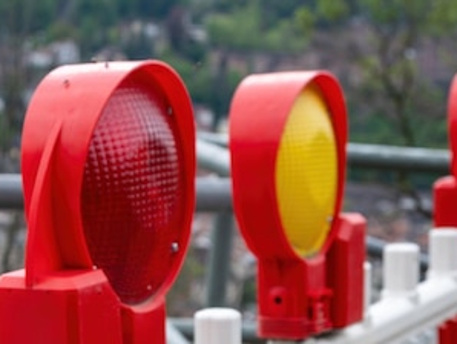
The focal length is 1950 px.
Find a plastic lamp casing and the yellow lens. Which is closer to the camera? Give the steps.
Plastic lamp casing: pixel (95, 246), depth ≈ 158.8 cm
Yellow lens: pixel (307, 174), depth ≈ 191.6 cm
Comparison: 158.8 < 191.6
Answer: plastic lamp casing
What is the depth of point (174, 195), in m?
1.67
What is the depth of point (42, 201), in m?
1.51
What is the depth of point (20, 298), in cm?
152.9
